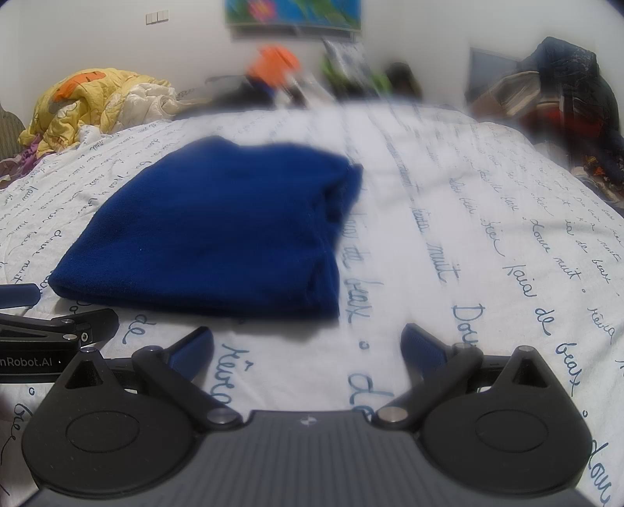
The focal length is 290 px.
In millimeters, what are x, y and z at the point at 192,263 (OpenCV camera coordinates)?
(-73, 0, 169)

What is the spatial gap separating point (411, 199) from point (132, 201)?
26.2cm

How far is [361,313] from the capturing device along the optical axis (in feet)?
0.53

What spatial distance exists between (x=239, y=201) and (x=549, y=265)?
0.27 m

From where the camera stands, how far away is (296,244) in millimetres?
176

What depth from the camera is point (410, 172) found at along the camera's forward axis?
33.1 cm

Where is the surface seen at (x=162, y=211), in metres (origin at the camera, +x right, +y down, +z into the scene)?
(-0.115, -0.040, 0.202)

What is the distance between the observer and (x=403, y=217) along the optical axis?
0.806 ft

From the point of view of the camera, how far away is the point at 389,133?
0.48 metres

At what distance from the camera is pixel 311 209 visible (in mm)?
200

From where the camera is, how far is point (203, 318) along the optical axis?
0.16 metres

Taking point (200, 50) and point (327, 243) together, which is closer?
point (327, 243)

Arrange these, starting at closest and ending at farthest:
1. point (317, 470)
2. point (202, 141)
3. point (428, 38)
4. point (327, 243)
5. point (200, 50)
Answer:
point (317, 470), point (327, 243), point (202, 141), point (200, 50), point (428, 38)

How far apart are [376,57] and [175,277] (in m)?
2.98

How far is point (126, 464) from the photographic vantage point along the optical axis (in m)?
0.04

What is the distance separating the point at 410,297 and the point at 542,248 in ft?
0.54

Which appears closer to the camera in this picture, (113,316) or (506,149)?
(113,316)

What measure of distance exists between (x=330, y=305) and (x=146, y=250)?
12.9 centimetres

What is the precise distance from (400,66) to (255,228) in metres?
2.94

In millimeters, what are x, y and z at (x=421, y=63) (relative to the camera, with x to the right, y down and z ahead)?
(1064, -1911, 2145)

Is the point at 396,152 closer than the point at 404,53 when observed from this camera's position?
Yes

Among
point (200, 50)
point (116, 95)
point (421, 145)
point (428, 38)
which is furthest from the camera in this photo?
point (428, 38)

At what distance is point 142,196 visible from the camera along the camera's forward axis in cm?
21.6
